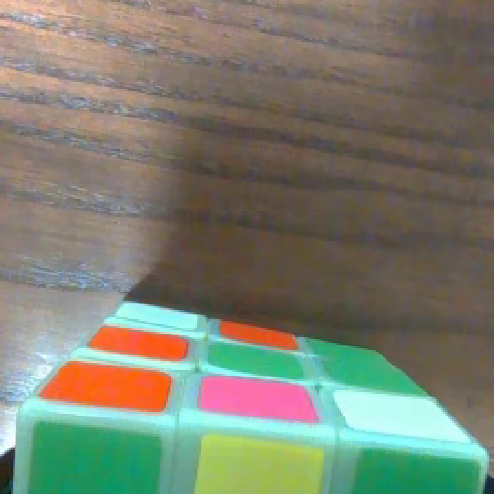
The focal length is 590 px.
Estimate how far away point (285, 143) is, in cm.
11.9
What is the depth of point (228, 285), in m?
0.122
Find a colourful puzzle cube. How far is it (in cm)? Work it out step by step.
Pixel: (256, 431)
Edges: (175, 467), (329, 482)
Size in the image = √((329 - 175)² + (482 - 467)²) = 155 px
Physical size ≈ 1.8 cm
Depth = focal length × physical size / size in the image = 590 × 1.8 / 155 = 6.9 cm
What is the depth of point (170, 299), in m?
0.122
